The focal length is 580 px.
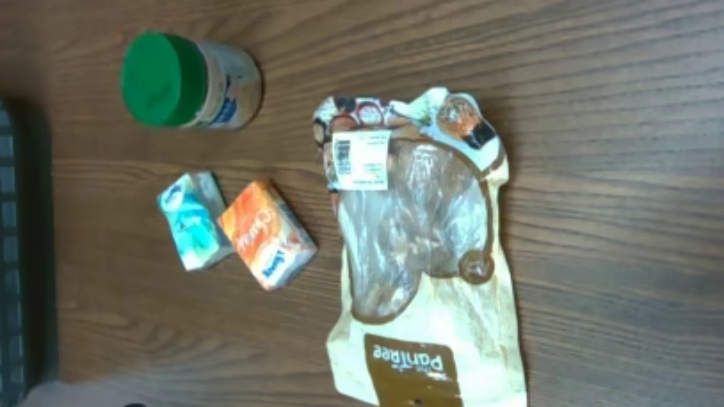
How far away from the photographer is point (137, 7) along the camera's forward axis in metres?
0.55

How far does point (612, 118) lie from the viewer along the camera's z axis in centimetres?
33.1

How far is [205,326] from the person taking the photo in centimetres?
53.9

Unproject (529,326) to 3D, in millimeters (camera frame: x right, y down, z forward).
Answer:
(109, 80, 368)

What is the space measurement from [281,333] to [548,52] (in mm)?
304

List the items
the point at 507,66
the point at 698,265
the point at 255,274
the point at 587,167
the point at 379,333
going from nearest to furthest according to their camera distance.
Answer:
1. the point at 698,265
2. the point at 587,167
3. the point at 507,66
4. the point at 379,333
5. the point at 255,274

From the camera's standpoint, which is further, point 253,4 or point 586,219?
point 253,4

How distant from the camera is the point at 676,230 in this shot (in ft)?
1.04

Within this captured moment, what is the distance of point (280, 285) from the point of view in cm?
46.2

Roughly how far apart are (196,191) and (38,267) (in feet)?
0.93

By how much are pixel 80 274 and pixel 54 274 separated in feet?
0.17

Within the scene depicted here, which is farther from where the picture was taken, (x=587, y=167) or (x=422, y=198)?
(x=422, y=198)

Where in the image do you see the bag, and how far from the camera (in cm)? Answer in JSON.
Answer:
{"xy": [413, 265], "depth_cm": 37.9}

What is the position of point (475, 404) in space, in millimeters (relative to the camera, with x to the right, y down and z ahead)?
(78, 137, 384)

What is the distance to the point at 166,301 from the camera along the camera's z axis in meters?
0.57

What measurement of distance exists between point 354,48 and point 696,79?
8.86 inches

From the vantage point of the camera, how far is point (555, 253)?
1.166 feet

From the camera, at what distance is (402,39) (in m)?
0.40
